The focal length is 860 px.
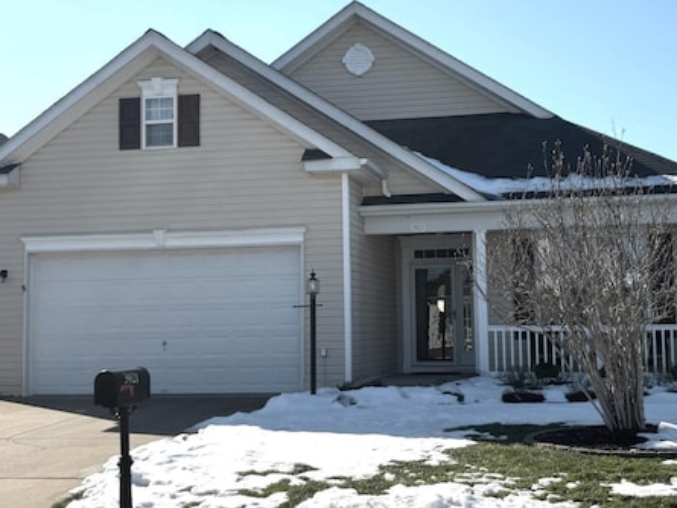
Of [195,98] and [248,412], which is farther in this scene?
[195,98]

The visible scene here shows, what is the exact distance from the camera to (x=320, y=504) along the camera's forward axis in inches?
247

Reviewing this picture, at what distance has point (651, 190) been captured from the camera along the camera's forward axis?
13.5m

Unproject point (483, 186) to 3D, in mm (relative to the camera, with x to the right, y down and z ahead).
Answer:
(2587, -1212, 15285)

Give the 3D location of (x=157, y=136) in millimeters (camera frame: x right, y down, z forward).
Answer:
(-3061, -2002, 14805)

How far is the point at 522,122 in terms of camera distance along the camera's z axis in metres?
18.6

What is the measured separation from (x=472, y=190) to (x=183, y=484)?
28.4ft

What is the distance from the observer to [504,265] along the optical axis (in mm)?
10120

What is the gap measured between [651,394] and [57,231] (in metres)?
9.95

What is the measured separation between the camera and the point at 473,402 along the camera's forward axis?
12.1 meters

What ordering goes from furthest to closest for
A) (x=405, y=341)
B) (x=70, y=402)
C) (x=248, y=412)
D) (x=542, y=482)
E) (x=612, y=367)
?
1. (x=405, y=341)
2. (x=70, y=402)
3. (x=248, y=412)
4. (x=612, y=367)
5. (x=542, y=482)

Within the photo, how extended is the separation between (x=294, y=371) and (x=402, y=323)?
3972 millimetres

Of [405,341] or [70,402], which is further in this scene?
[405,341]

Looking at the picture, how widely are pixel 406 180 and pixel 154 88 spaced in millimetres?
4634

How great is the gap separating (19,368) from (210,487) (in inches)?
345

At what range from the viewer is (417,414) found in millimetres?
10942

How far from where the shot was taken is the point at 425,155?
55.9 feet

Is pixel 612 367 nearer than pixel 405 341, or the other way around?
pixel 612 367

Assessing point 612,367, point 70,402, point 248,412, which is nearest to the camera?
point 612,367

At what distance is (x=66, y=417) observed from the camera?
12.2 m

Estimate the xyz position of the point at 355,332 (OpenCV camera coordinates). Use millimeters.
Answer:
(278, 1277, 14091)

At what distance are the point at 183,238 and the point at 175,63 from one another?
2971 millimetres

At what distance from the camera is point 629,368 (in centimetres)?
864
